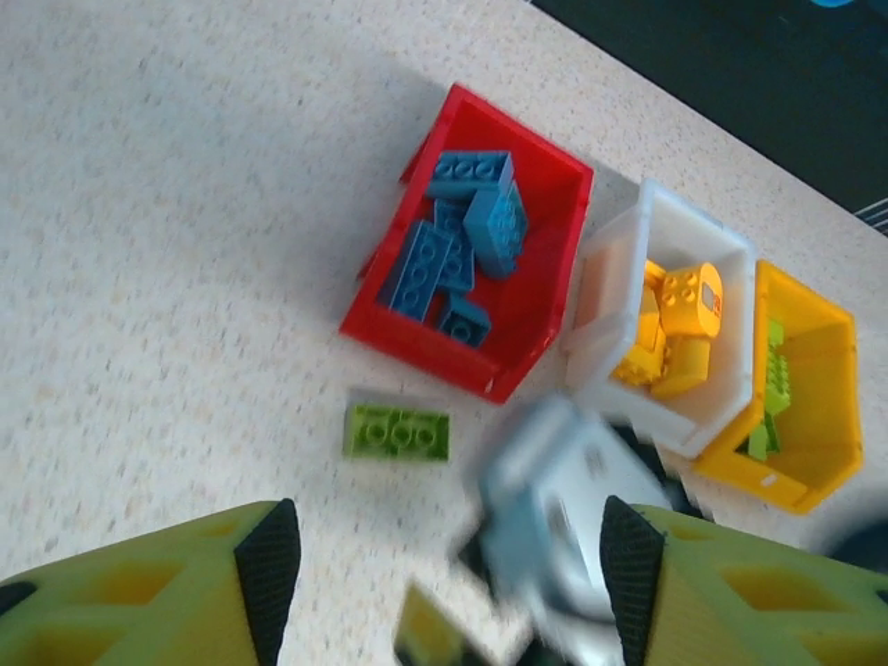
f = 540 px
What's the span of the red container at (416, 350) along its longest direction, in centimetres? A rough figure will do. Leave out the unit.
18
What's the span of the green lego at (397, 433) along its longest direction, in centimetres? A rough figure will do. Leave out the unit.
7
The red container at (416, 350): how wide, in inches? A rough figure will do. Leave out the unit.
5
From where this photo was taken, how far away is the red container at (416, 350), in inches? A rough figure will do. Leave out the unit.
13
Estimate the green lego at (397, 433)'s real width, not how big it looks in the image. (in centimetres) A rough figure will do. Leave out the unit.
3
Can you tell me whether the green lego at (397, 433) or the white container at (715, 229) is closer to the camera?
green lego
